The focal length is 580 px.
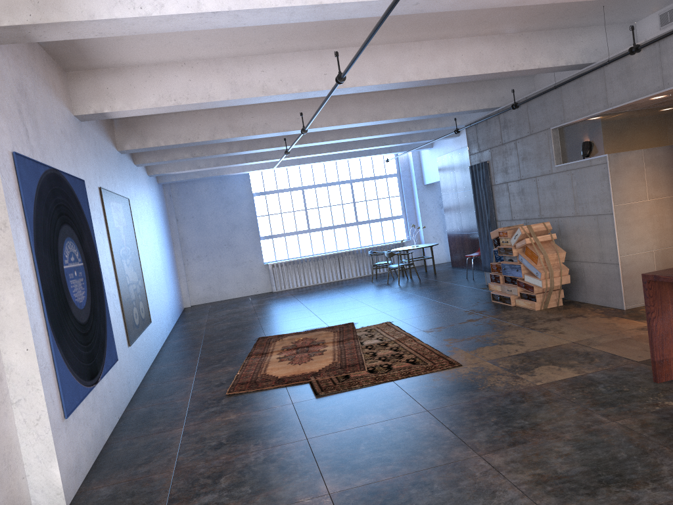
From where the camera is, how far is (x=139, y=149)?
381 inches

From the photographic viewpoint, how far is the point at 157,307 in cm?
1107

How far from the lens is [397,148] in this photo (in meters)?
16.6

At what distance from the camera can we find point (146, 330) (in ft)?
30.8

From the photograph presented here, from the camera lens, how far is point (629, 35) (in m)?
8.36

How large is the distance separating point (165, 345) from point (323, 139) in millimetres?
5163

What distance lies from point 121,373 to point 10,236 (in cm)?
319

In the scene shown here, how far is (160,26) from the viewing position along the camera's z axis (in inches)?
175

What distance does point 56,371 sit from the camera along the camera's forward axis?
180 inches

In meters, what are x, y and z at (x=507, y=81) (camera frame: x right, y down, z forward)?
(2.75, -3.47, 11.01)

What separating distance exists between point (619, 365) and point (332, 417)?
282 cm

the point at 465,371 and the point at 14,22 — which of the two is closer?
the point at 14,22

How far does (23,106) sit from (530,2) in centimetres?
449

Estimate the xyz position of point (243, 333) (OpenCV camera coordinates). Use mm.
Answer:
(-2204, 1269, 10895)

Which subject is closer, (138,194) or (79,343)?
(79,343)

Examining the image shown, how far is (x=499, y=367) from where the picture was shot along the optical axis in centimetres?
623

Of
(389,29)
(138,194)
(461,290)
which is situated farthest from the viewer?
(461,290)

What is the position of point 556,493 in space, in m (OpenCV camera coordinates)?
(1.17, 1.36, 3.48)

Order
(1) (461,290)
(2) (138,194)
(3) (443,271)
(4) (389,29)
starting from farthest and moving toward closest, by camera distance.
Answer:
1. (3) (443,271)
2. (1) (461,290)
3. (2) (138,194)
4. (4) (389,29)

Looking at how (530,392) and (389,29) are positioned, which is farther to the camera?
(389,29)

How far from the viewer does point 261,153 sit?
13.8m

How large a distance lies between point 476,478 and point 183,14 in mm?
3873

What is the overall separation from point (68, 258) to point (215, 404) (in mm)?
2206
